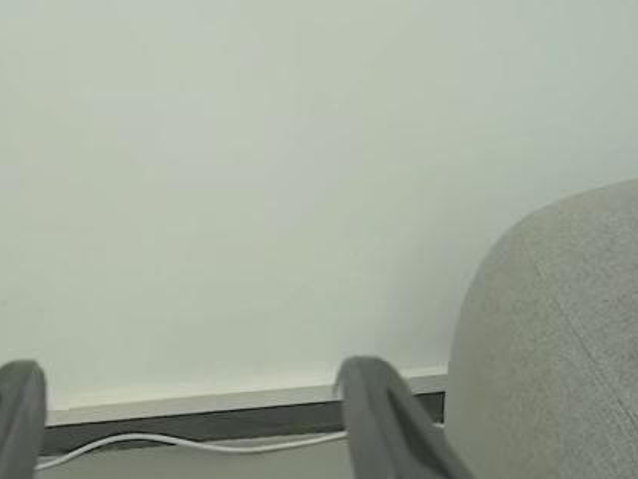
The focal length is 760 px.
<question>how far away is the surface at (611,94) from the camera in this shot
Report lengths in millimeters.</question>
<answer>About 633 mm.</answer>
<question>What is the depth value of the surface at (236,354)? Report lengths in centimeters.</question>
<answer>About 72.0 cm.</answer>
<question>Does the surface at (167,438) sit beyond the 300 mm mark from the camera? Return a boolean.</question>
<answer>True</answer>
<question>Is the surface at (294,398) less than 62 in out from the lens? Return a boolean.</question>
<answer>True</answer>
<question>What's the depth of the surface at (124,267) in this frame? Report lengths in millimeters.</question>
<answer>About 667 mm.</answer>
